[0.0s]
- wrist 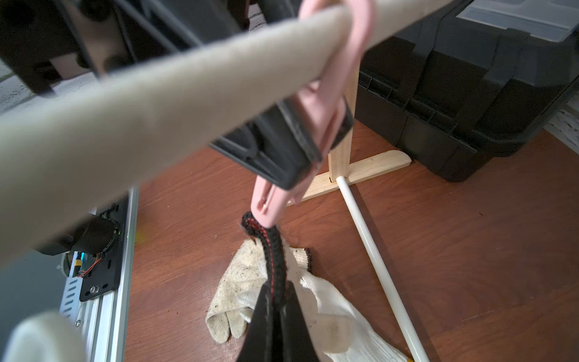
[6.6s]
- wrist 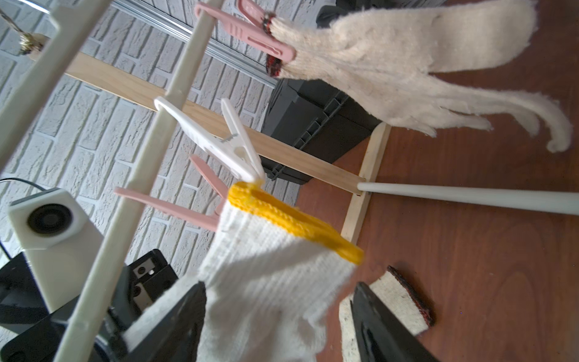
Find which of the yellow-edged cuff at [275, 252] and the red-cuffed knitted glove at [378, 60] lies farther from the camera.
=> The red-cuffed knitted glove.
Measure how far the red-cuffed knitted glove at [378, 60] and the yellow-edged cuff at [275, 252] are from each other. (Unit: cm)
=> About 12.5 cm.
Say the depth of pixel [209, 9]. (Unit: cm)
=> About 13.8 cm.
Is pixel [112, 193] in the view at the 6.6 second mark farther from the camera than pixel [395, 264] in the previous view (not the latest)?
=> Yes.
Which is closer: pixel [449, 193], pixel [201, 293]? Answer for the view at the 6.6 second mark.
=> Pixel [201, 293].
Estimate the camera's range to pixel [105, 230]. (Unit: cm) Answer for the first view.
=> About 38.0 cm.
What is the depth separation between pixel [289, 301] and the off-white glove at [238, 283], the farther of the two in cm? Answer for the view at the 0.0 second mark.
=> About 20.7 cm.
